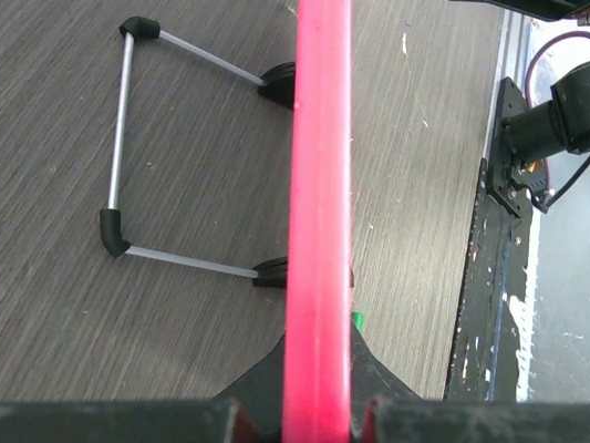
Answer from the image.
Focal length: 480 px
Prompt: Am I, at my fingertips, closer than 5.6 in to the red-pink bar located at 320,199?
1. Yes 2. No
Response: 1

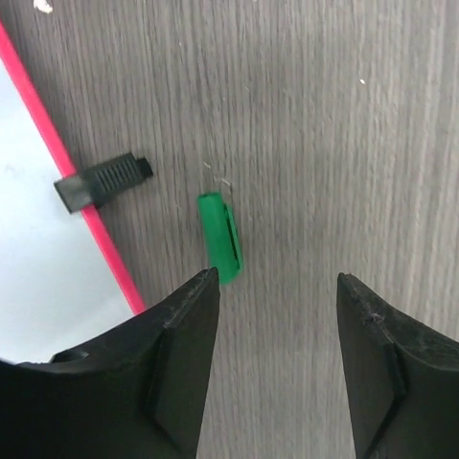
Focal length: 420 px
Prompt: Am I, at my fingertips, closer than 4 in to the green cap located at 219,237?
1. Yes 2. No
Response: 1

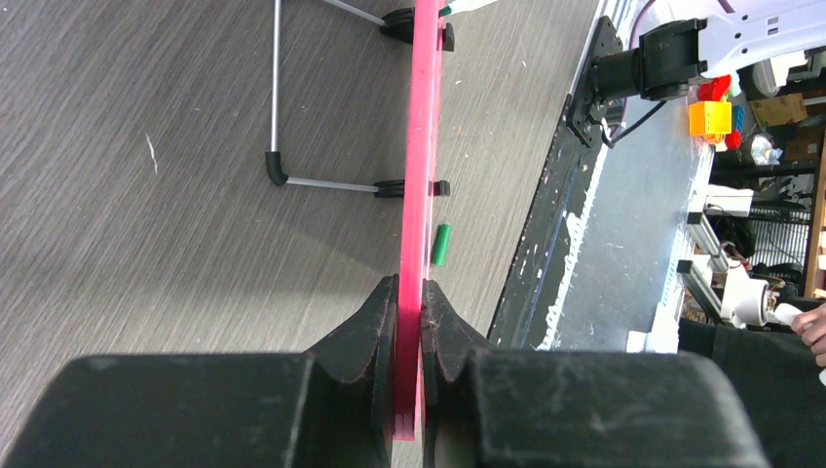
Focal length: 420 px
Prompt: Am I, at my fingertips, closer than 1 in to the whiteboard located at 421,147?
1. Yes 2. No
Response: 2

